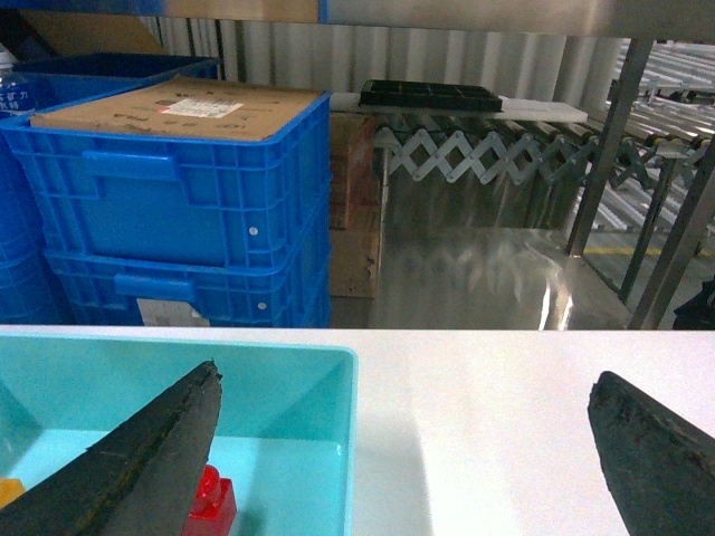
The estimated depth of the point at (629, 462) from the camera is 8.5 cm.
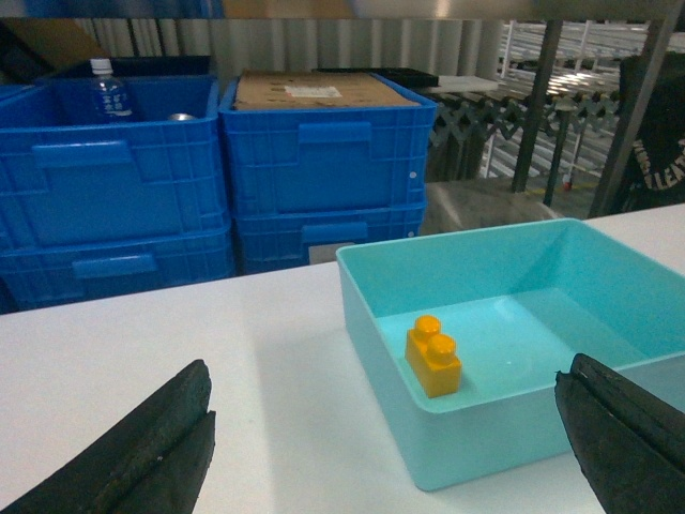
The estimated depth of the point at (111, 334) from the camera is 50.6 cm.
